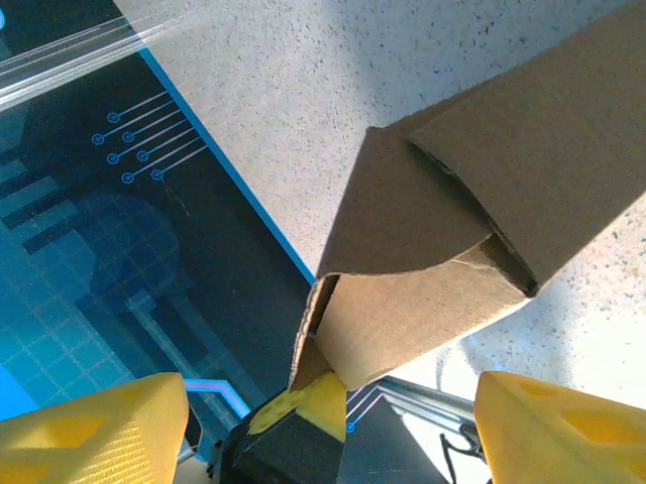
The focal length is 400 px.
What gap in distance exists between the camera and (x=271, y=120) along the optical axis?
424mm

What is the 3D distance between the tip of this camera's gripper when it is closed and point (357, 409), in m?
0.669

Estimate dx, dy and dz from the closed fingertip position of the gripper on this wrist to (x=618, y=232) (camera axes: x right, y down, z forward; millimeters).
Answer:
(154, -42, 113)

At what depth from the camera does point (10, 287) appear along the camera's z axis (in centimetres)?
54.2

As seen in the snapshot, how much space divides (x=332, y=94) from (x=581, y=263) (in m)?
0.216

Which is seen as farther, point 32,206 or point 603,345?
point 32,206

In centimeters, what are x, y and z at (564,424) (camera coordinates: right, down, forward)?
(4.1, 3.0, 6.7)

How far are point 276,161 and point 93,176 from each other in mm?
318

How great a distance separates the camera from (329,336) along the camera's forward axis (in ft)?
0.701

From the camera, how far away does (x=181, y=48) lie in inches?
19.29

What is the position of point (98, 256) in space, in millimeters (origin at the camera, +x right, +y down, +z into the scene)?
(-339, 16, 588)

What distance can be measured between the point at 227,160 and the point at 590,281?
0.556 meters

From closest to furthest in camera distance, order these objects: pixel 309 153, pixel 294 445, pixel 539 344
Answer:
1. pixel 294 445
2. pixel 539 344
3. pixel 309 153

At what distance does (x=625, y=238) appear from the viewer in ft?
0.674

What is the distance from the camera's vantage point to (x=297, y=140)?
0.407 m

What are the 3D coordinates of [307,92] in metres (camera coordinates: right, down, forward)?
(-0.015, -0.134, 0.343)

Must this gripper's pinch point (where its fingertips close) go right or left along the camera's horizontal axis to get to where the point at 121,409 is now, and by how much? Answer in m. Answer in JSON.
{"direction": "left", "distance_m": 0.039}

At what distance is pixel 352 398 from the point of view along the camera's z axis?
2.317ft

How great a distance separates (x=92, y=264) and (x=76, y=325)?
0.089m

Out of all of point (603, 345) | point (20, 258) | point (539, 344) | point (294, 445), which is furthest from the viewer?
point (20, 258)

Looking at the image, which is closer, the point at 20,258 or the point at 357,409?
the point at 20,258

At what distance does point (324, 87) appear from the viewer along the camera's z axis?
320 millimetres

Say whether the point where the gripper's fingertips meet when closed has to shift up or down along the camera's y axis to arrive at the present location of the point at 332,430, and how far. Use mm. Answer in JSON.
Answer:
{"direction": "down", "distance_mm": 72}

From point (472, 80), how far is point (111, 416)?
8.93 inches

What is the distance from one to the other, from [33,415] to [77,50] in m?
0.684

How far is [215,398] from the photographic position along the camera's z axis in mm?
622

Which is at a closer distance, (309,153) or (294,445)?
(294,445)
